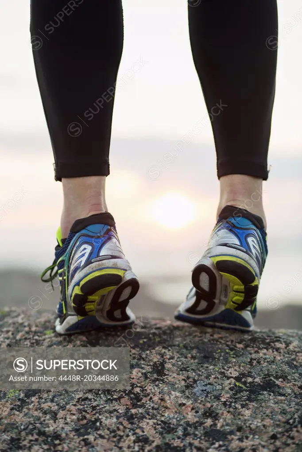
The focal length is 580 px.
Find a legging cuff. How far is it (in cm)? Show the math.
Position in the image: (81, 169)
Endpoints: (54, 171), (108, 167)
Span in the image = √((108 − 54)² + (171 − 167)²) = 54 px
Real span ≈ 8.4 cm
Distance = focal length × real span / span in the image = 580 × 8.4 / 54 = 90.2 cm
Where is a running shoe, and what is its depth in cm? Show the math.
Position in the image: (92, 277)
Endpoints: (90, 215), (94, 329)
Span in the image = √((94 − 90)² + (329 − 215)²) = 114 px
Real span ≈ 17.5 cm
Distance = focal length × real span / span in the image = 580 × 17.5 / 114 = 89.0 cm
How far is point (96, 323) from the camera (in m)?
0.915
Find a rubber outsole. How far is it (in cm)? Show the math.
Position in the image: (210, 295)
Endpoints: (199, 324), (248, 265)
Span in the image = √((248 − 199)² + (324 − 265)²) = 77 px
Real span ≈ 11.9 cm
Distance = focal length × real span / span in the image = 580 × 11.9 / 77 = 89.6 cm
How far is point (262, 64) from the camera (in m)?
0.877
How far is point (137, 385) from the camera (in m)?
0.760
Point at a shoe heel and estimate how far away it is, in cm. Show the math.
Position in the image: (94, 290)
Endpoints: (73, 309), (118, 268)
Span in the image = √((118 − 73)² + (309 − 268)²) = 61 px
Real span ≈ 8.7 cm
Distance = focal length × real span / span in the image = 580 × 8.7 / 61 = 82.7 cm
